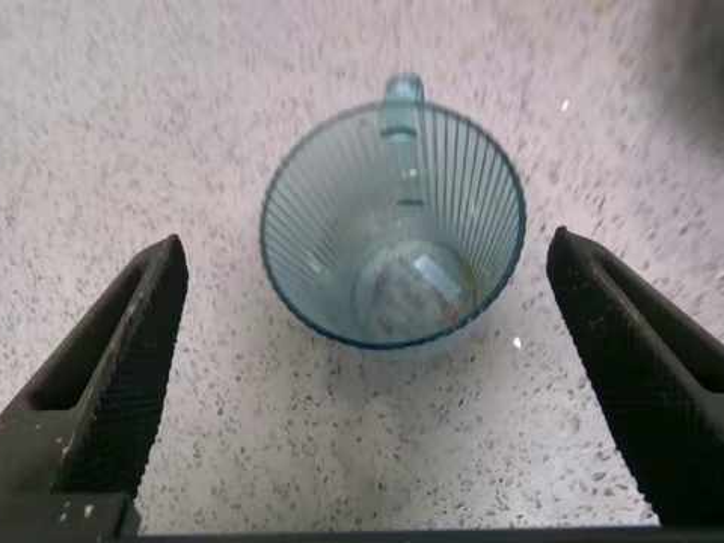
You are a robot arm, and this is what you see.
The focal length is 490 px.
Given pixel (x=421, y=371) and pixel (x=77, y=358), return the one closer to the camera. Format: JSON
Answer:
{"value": "pixel (x=77, y=358)"}
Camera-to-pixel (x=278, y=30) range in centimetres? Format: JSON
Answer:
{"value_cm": 33}
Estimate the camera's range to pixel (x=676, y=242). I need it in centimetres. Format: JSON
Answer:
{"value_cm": 24}
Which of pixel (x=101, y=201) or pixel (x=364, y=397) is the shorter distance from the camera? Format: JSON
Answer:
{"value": "pixel (x=364, y=397)"}
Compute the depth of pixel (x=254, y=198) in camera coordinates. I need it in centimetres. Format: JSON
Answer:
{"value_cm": 29}
